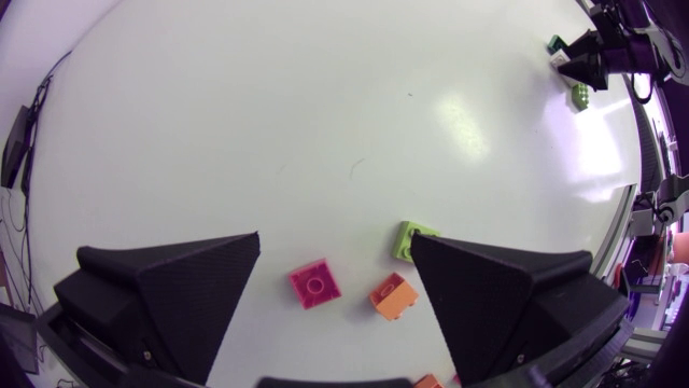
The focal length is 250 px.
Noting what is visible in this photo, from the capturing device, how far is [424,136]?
22.0cm

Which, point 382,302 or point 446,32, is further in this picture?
point 446,32

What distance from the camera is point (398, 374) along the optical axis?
0.178m

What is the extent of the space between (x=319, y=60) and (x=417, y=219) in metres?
0.181

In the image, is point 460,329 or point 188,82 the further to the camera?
point 188,82

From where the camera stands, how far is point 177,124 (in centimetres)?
21.8

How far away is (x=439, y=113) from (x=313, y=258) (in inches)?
7.18

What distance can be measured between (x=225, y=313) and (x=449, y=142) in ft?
0.745

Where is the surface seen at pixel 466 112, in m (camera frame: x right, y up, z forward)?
(0.141, 0.066, 0.226)

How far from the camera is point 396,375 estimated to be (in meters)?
0.178

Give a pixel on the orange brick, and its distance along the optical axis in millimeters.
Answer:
(393, 296), 165 millimeters

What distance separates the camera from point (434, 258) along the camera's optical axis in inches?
3.58

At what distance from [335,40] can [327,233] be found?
19.8cm

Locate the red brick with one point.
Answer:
(313, 282)

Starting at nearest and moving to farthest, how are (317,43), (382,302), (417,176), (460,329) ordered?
(460,329) < (382,302) < (417,176) < (317,43)

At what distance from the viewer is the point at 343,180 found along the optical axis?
0.211 metres

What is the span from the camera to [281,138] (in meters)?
0.216

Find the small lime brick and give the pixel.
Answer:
(405, 237)

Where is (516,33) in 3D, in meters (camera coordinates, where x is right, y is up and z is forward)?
(0.291, 0.224, 0.256)

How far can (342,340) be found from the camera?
0.609 feet
